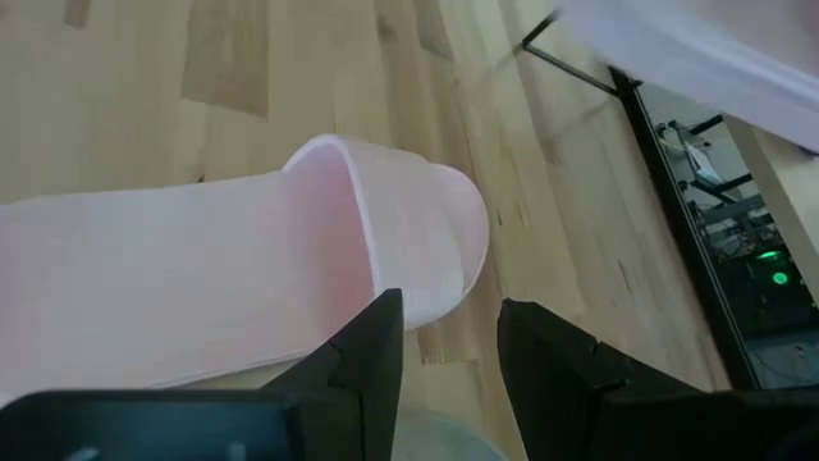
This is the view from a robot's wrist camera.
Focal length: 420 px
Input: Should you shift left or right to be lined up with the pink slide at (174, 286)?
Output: In the photo, the pink slide at (174, 286) is found to the left of the gripper.
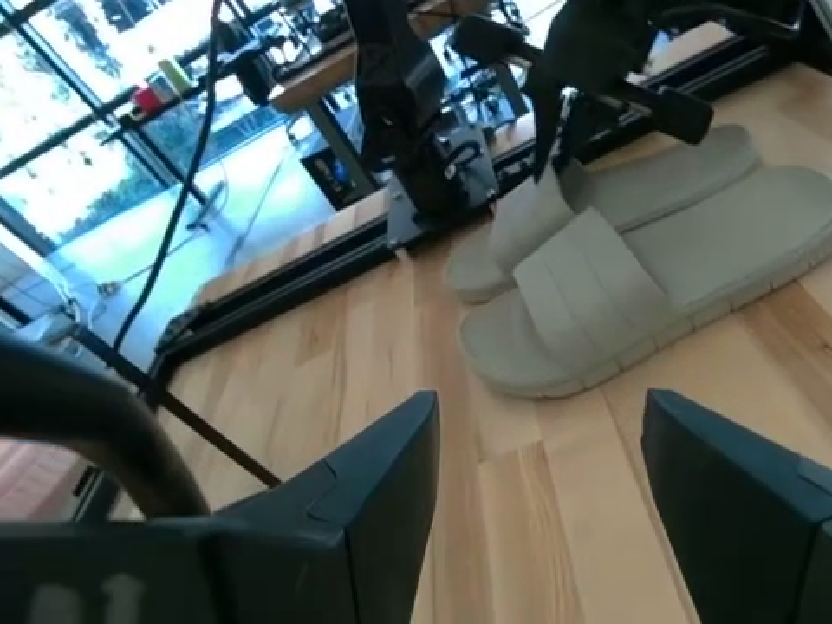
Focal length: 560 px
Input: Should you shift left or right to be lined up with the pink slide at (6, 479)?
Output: In the photo, the pink slide at (6, 479) is found to the left of the gripper.
